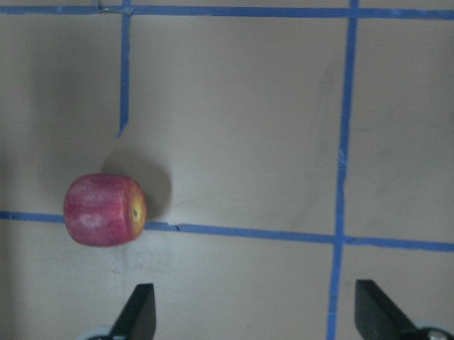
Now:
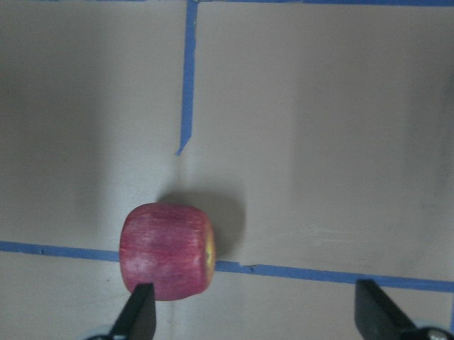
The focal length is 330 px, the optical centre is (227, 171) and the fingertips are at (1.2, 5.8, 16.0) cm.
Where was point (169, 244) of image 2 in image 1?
[100, 202]
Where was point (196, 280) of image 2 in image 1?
[122, 229]
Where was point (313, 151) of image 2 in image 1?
[222, 132]
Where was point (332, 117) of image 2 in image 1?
[236, 105]
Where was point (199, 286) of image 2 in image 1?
[126, 234]
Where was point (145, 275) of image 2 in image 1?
[83, 226]
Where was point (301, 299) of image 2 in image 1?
[216, 250]
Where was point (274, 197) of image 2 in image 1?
[193, 170]
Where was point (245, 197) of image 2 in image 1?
[171, 171]
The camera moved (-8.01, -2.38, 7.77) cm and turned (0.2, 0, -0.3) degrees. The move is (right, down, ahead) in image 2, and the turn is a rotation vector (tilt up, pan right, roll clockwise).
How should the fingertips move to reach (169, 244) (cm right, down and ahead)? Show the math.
Same point in image 1: (100, 202)
Lens distortion: small
Without the rotation = (100, 202) rotated by (-0.2, 0, 0.3) degrees = (100, 202)
Shift in x = 100 - 169 = -69 px
Pixels from centre = 100 - 227 = -127 px
Depth = (focal length × move right - pixels from centre × move ahead) / shift = (330 × (-8.01) - (-127) × 7.77) / (-69) = (-2643.3 - (-986.79)) / (-69) = -1656.51 / (-69) = 24.0 cm
Right of the camera = (x - centre x) × depth / focal length = (169 - 227) × 24.0 / 330 = -4.2 cm
Down from the camera = (y - centre y) × depth / focal length = (244 - 171) × 24.0 / 330 = 5.3 cm
Offset = (right, down, depth) - fingertips = (-4.2, 5.3, 24.0) - (1.2, 5.8, 16.0) = (-5.4, -0.5, 8.0) cm
Would closing now pinch that exact spot? no
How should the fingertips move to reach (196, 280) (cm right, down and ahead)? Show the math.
Same point in image 1: (122, 229)
Lens distortion: small
Without the rotation = (122, 229) rotated by (-0.2, 0, 0.3) degrees = (122, 230)
Shift in x = 122 - 196 = -74 px
Pixels from centre = 122 - 227 = -105 px
Depth = (focal length × move right - pixels from centre × move ahead) / shift = (330 × (-8.01) - (-105) × 7.77) / (-74) = (-2643.3 - (-815.85)) / (-74) = -1827.45 / (-74) = 24.7 cm
Right of the camera = (x - centre x) × depth / focal length = (196 - 227) × 24.7 / 330 = -2.3 cm
Down from the camera = (y - centre y) × depth / focal length = (280 - 171) × 24.7 / 330 = 8.2 cm
Offset = (right, down, depth) - fingertips = (-2.3, 8.2, 24.7) - (1.2, 5.8, 16.0) = (-3.5, 2.4, 8.7) cm
Would closing now pinch that exact spot? no
